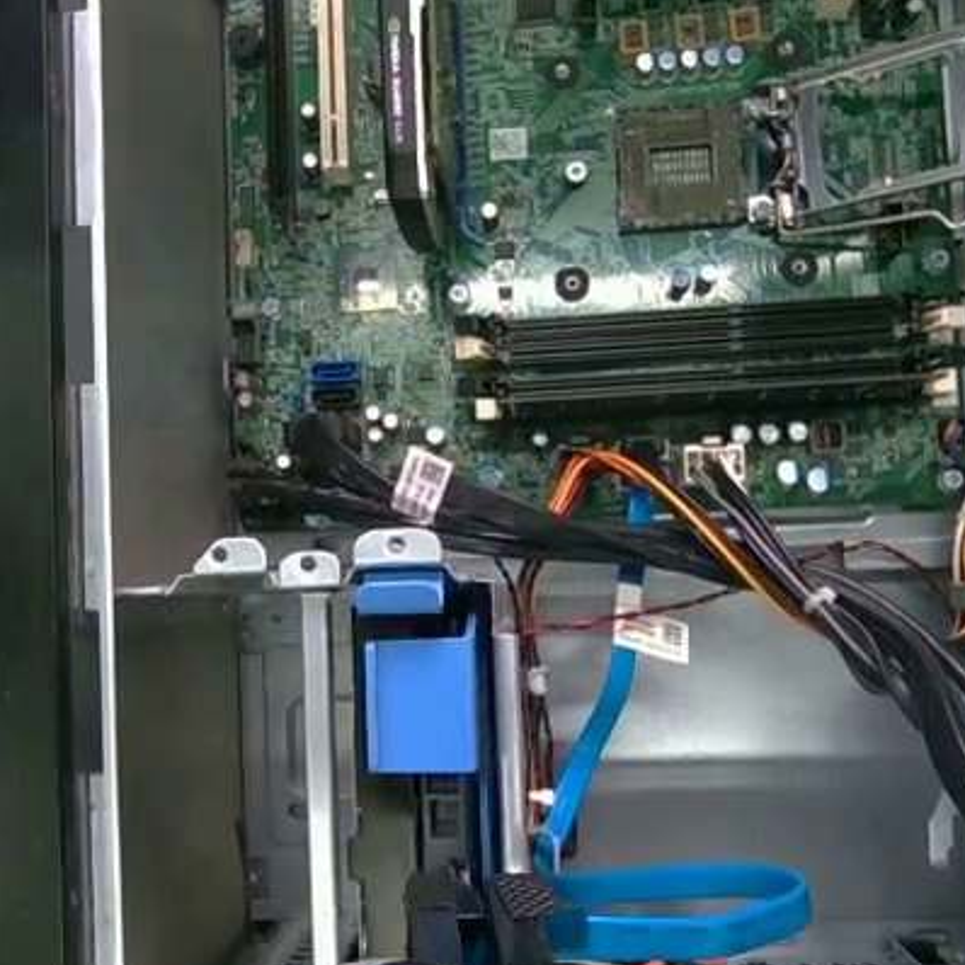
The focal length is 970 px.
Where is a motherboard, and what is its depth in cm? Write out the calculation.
Position in the image: (687, 224)
Endpoints: (233, 231), (961, 231)
Apparent span = 961 - 233 = 728 px
Physical span ≈ 24.6 cm
Distance = focal length * physical span / apparent span = 970 * 24.6 / 728 = 32.8 cm
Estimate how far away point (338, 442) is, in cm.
27.8
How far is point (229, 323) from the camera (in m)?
0.332
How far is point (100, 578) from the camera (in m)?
0.188
